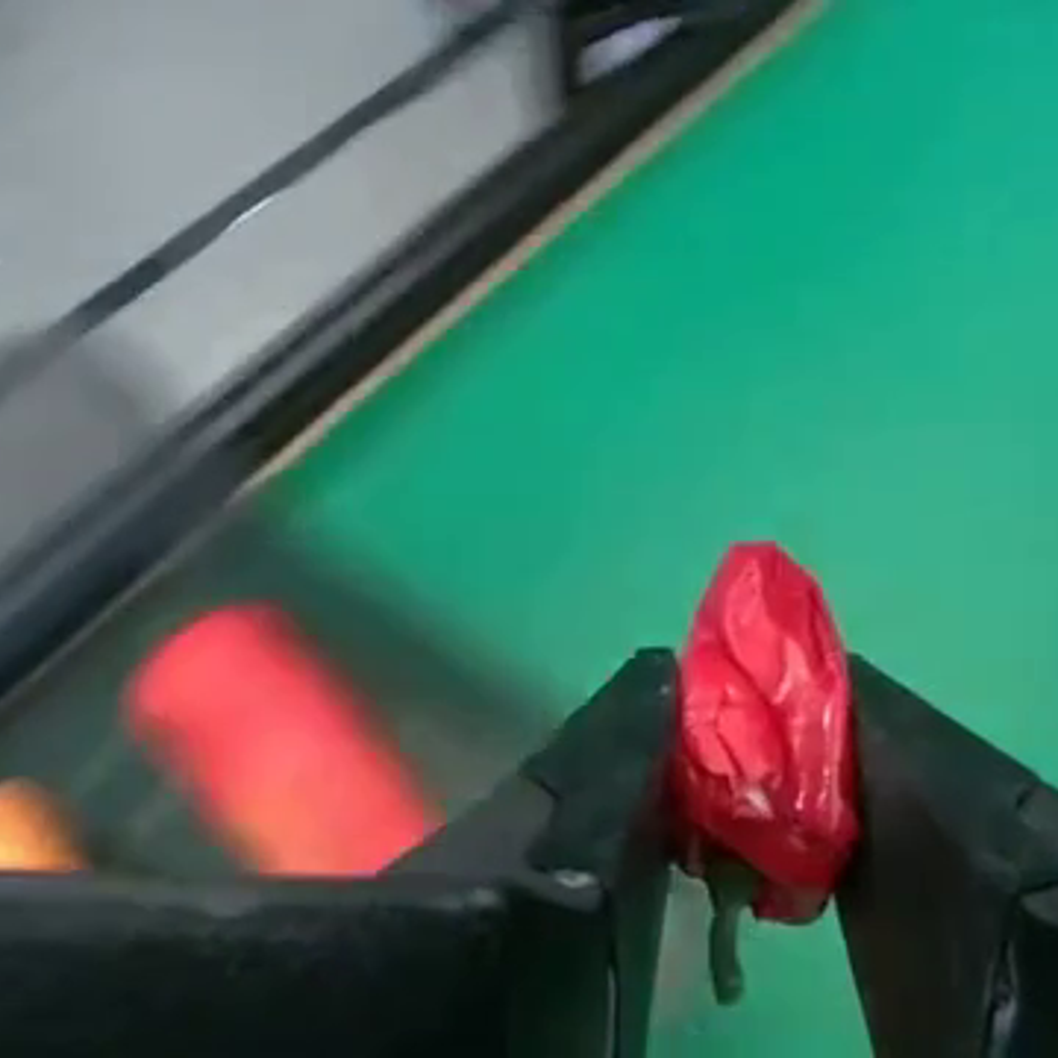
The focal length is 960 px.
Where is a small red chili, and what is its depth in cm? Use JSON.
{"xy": [768, 706], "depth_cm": 9.0}
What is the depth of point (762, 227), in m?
0.353
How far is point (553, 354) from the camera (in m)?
0.324
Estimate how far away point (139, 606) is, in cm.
26.2
